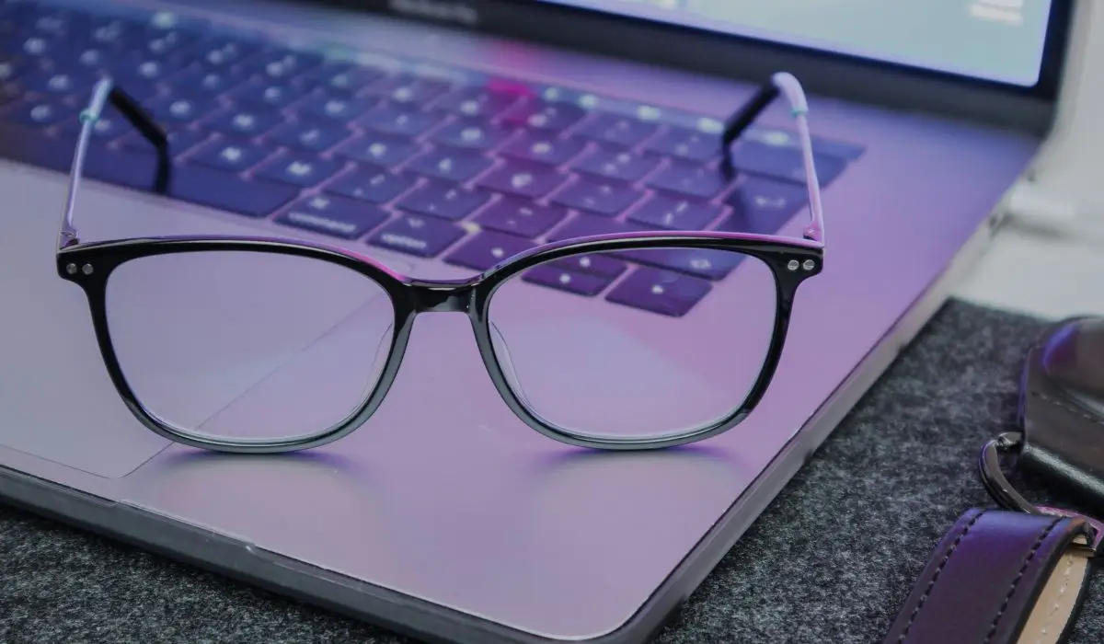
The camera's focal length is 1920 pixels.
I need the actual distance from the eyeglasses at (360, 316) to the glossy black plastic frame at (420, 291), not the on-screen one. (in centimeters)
roughly 3.5 cm
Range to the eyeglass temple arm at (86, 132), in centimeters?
roughly 40.2 cm
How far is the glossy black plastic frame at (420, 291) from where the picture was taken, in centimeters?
roughly 34.6 cm
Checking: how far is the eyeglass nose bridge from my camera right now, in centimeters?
roughly 34.7 cm
